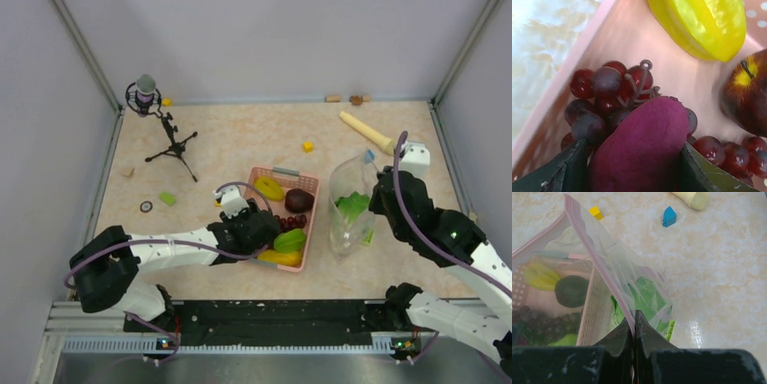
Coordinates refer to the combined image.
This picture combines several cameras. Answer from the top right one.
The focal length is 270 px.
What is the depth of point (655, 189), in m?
0.115
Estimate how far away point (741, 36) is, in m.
0.204
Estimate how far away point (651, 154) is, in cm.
11.3
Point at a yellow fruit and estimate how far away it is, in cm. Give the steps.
Location: (697, 6)
Opposite edges: (652, 12), (744, 12)
Apparent size = 744 - 652 = 92 px
Real size ≈ 6.8 cm
Distance = focal length · real size / apparent size = 270 · 6.8 / 92 = 20.0 cm
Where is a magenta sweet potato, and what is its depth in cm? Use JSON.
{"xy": [635, 175], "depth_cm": 11.3}
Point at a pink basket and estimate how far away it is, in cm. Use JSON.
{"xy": [547, 106], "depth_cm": 11.4}
